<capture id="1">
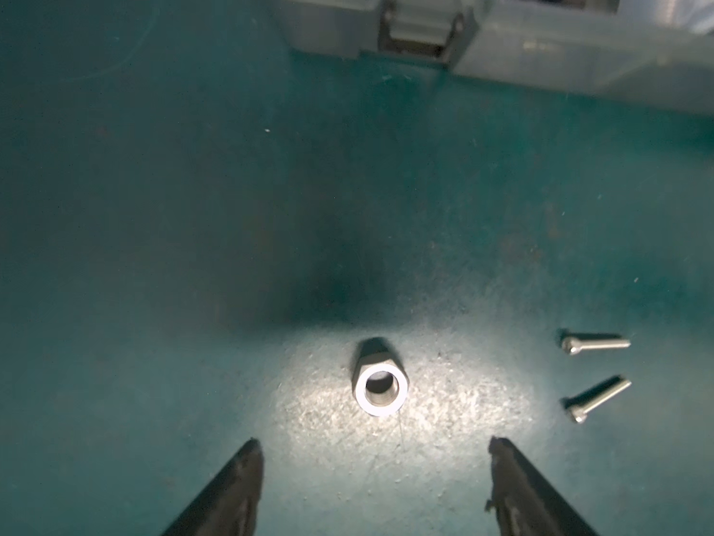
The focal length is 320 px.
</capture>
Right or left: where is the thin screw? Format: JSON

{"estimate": "right"}

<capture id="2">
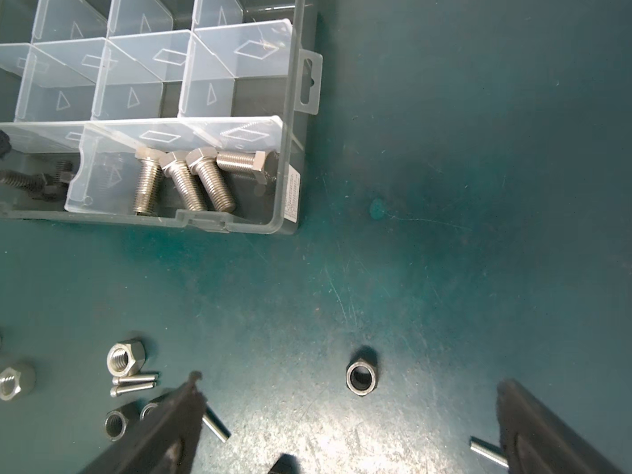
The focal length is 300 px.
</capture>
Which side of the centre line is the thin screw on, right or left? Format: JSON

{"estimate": "left"}

